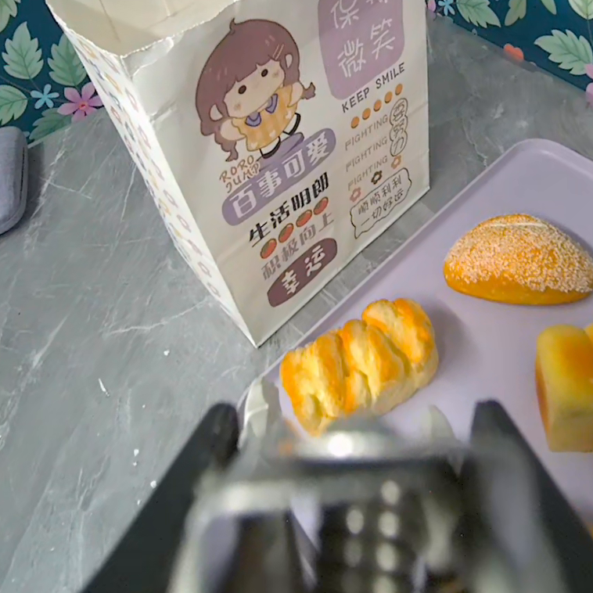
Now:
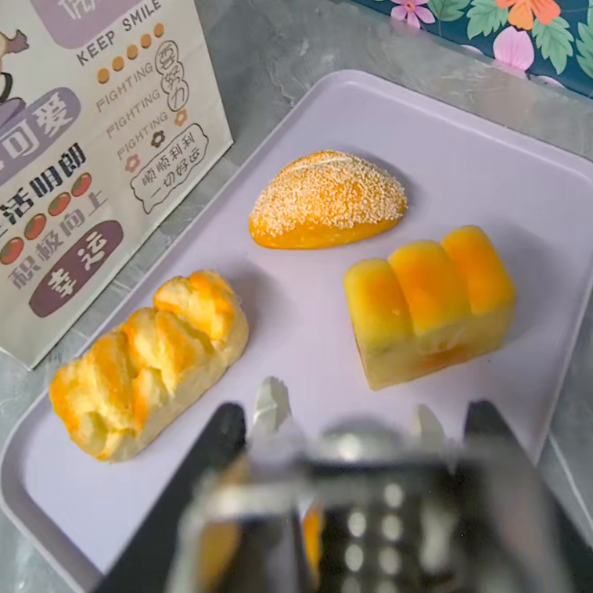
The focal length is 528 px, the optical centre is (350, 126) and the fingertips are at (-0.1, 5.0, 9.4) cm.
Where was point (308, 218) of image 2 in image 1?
[503, 273]
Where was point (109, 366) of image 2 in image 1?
[329, 361]
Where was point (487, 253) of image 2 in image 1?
out of view
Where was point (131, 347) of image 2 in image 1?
[345, 350]
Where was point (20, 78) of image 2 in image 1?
[305, 118]
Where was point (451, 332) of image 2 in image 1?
out of view
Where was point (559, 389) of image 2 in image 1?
out of view
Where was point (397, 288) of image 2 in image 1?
out of view
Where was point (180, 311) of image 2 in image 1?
[386, 330]
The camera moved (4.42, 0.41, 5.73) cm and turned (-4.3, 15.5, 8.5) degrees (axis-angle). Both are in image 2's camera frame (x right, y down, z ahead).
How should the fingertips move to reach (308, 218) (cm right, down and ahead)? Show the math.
In image 1: (503, 273)
Lens distortion: small
With the camera's turn undone = (503, 273) rotated by (4.3, -15.5, -8.5) degrees = (371, 213)
Parallax in x = 371 − 308 = 63 px
Pixels from centre = 371 − 350 = 21 px
Depth = (focal length × move right − pixels from centre × move ahead) / parallax = (528 × 4.42 − 21 × 5.73) / 63 = (2333.76 − 120.33) / 63 = 2213.43 / 63 = 35.1 cm
Right of the camera ≈ -2.8 cm
Down from the camera ≈ 5.8 cm
Offset = (right, down, depth) − fingertips = (-2.8, 5.8, 35.1) − (-0.1, 5.0, 9.4) = (-2.7, 0.8, 25.7) cm
Is that point where the fingertips would close? no
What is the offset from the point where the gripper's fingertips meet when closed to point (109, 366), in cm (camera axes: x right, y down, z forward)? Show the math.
In image 1: (329, 361)
Lens distortion: small
With the camera's turn undone = (329, 361) rotated by (4.3, -15.5, -8.5) degrees = (218, 334)
Parallax in x = 218 − 109 = 109 px
Pixels from centre = 218 − 350 = -132 px
Depth = (focal length × move right − pixels from centre × move ahead) / parallax = (528 × 4.42 − (-132) × 5.73) / 109 = (2333.76 − (-756.36)) / 109 = 3090.12 / 109 = 28.3 cm
Right of the camera ≈ -13.1 cm
Down from the camera ≈ 12.1 cm
Offset = (right, down, depth) − fingertips = (-13.1, 12.1, 28.3) − (-0.1, 5.0, 9.4) = (-13.0, 7.1, 18.9) cm
Is that point where the fingertips would close? no
